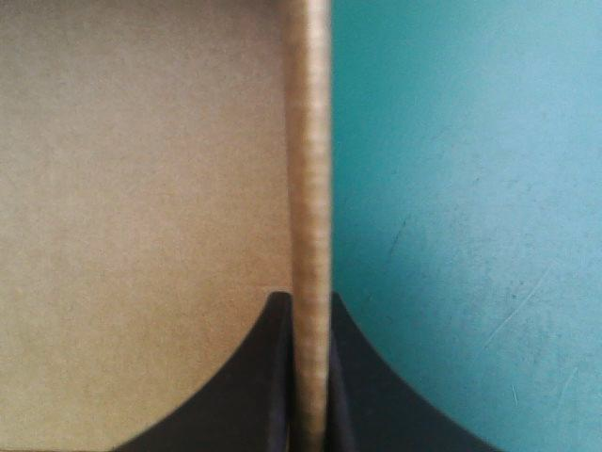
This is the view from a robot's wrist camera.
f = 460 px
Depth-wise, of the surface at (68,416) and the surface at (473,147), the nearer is the surface at (68,416).
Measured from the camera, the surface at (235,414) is 0.067 m away.
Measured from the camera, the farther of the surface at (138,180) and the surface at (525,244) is the surface at (525,244).
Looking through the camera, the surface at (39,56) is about 0.171 m away.
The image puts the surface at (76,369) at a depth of 0.189 m.
